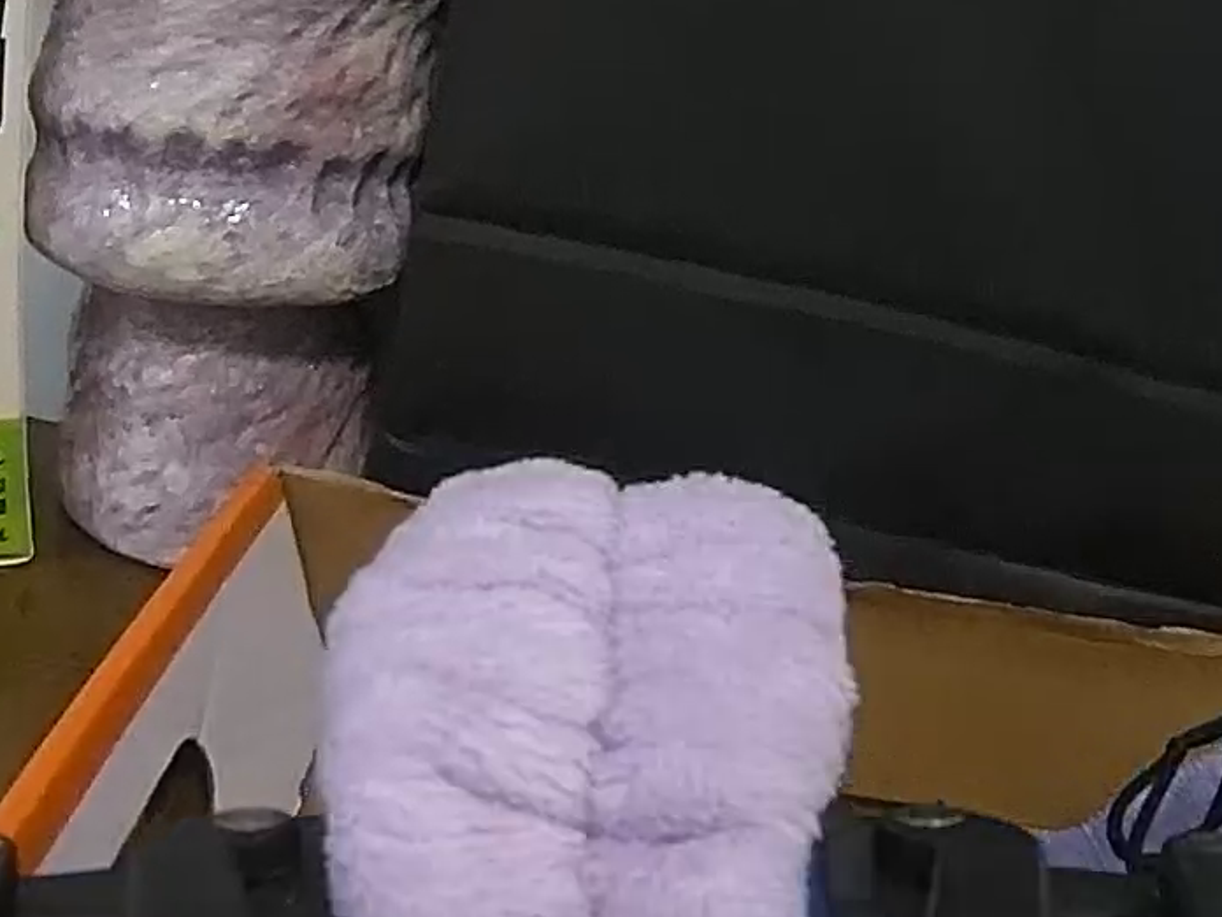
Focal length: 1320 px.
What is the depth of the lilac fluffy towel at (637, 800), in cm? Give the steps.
Real span ≈ 4.4 cm
Edges: (317, 779), (818, 812)
Span in pixels = √((818 - 317)² + (812 - 779)²) = 502 px
Depth = focal length × real span / span in pixels = 1320 × 4.4 / 502 = 11.6 cm
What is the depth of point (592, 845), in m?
0.109
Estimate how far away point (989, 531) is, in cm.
36.2
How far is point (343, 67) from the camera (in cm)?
34.8
